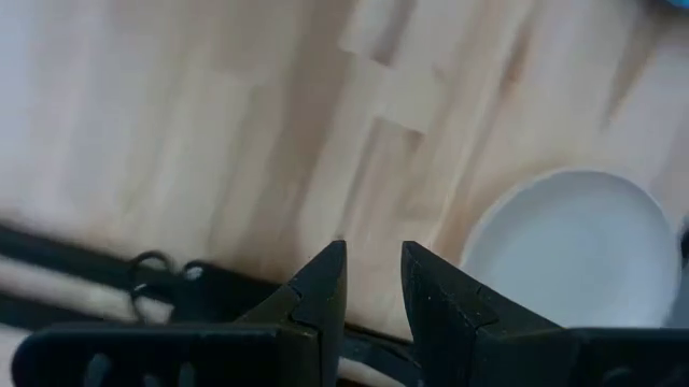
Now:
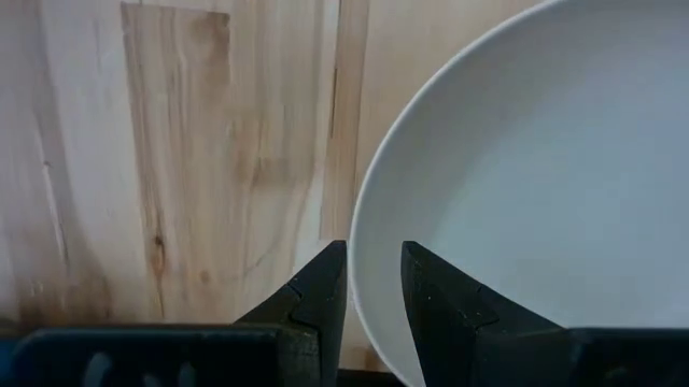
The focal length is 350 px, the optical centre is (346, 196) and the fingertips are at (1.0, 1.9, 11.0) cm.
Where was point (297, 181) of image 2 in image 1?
[429, 220]
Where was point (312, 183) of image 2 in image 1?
[436, 222]
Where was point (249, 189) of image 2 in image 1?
[402, 220]
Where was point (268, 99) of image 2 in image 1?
[428, 175]
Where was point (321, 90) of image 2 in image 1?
[455, 176]
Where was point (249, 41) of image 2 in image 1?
[427, 148]
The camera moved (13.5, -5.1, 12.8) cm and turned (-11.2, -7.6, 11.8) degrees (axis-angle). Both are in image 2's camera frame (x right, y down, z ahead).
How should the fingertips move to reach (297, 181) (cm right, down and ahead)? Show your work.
Match in image 1: (429, 220)
Lens distortion: small
Without the rotation = (429, 220) rotated by (11.2, 7.6, -11.8) degrees = (477, 128)
Disparity in x = 477 - 297 = 180 px
Pixels from centre = 477 - 346 = 131 px
Depth = (focal length × move right - pixels from centre × move ahead) / disparity = (350 × 13.5 - 131 × 12.8) / 180 = (4725 - 1676.8) / 180 = 3048.2 / 180 = 16.9 cm
Right of the camera = (x - centre x) × depth / focal length = (297 - 346) × 16.9 / 350 = -2.4 cm
Down from the camera = (y - centre y) × depth / focal length = (181 - 196) × 16.9 / 350 = -0.7 cm
Offset = (right, down, depth) - fingertips = (-2.4, -0.7, 16.9) - (1.0, 1.9, 11.0) = (-3.4, -2.6, 5.9) cm
Is that point where the fingertips would close? no
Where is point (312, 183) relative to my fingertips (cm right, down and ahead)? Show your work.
Match in image 1: (436, 222)
Lens distortion: small
Without the rotation = (436, 222) rotated by (11.2, 7.6, -11.8) degrees = (485, 128)
Disparity in x = 485 - 312 = 173 px
Pixels from centre = 485 - 346 = 139 px
Depth = (focal length × move right - pixels from centre × move ahead) / disparity = (350 × 13.5 - 139 × 12.8) / 173 = (4725 - 1779.2) / 173 = 2945.8 / 173 = 17.0 cm
Right of the camera = (x - centre x) × depth / focal length = (312 - 346) × 17.0 / 350 = -1.7 cm
Down from the camera = (y - centre y) × depth / focal length = (183 - 196) × 17.0 / 350 = -0.6 cm
Offset = (right, down, depth) - fingertips = (-1.7, -0.6, 17.0) - (1.0, 1.9, 11.0) = (-2.7, -2.5, 6.0) cm
Is that point where the fingertips would close? no
